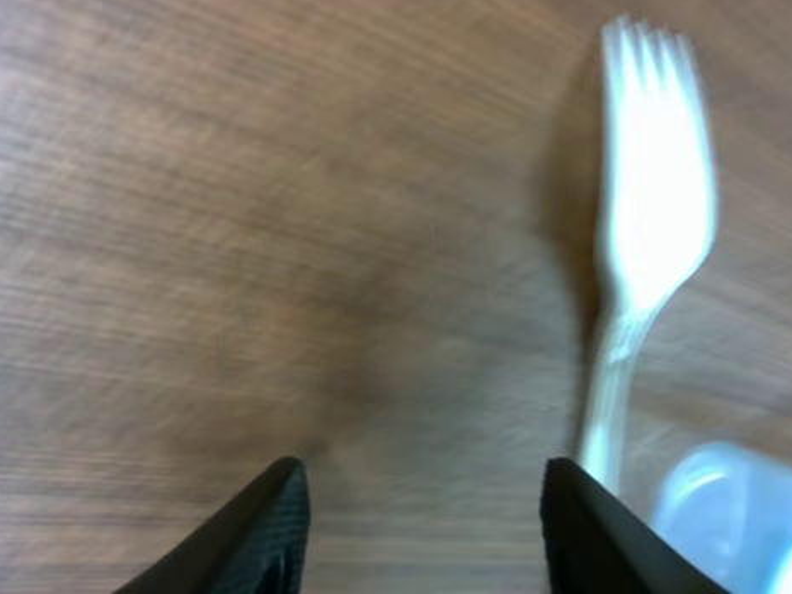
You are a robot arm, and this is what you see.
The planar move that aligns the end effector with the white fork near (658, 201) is 2.2 inches to the right and 1.3 inches up.
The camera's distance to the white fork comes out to 5.2 inches.
